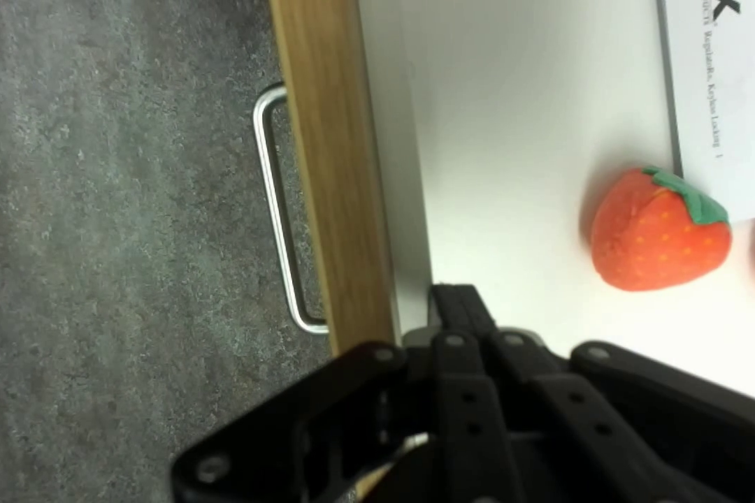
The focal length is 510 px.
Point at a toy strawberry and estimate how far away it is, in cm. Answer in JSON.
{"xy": [658, 230], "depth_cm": 20.7}
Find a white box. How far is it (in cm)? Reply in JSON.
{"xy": [739, 91], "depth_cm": 22.0}
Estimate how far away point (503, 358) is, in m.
0.12
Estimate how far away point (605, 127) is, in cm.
22.9
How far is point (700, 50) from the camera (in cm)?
21.7
